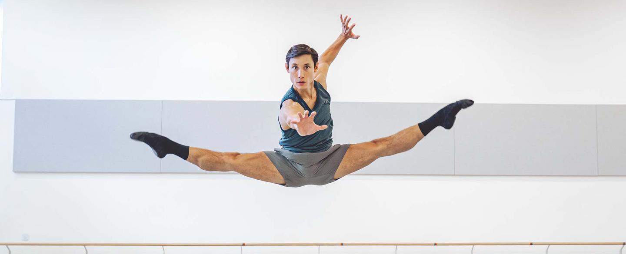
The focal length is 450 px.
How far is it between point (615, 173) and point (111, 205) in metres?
5.88

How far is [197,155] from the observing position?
2.66 meters

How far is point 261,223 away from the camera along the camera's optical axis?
5148 millimetres

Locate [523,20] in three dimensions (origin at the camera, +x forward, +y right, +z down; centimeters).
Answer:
(536, 250, -127)

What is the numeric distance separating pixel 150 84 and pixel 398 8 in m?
3.06

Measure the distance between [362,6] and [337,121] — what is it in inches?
55.4

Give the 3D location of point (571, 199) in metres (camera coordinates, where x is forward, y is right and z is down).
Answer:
(5.23, 3.00, 0.85)

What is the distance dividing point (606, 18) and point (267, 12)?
13.3 ft

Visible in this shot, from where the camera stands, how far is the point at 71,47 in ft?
17.6

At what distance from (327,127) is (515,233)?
11.3ft

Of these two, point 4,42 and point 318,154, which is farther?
point 4,42

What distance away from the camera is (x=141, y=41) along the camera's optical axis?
5.33 m

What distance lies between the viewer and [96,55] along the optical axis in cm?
535

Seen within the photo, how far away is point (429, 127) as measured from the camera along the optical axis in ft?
9.02

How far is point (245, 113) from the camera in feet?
17.1

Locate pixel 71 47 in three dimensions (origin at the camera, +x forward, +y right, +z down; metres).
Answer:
(5.37, -2.87, -0.95)

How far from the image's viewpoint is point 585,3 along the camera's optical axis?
5.37 meters

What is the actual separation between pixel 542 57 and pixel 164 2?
14.8ft

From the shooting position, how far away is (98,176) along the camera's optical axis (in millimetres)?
5246
